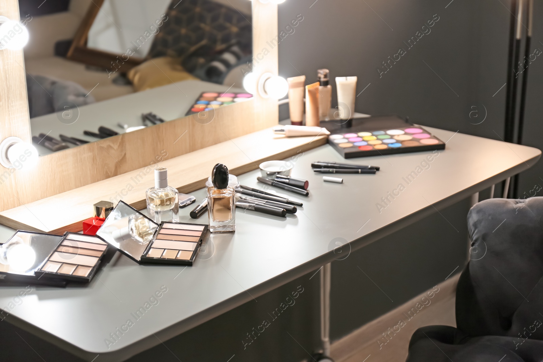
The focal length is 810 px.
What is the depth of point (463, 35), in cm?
165.3
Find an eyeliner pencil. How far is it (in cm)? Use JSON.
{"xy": [345, 165], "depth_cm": 145.6}
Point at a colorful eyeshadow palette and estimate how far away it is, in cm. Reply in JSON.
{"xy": [380, 137], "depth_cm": 158.6}
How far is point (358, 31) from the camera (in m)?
1.81
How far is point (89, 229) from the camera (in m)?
1.24
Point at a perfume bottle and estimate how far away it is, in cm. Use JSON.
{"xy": [221, 201], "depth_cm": 123.3}
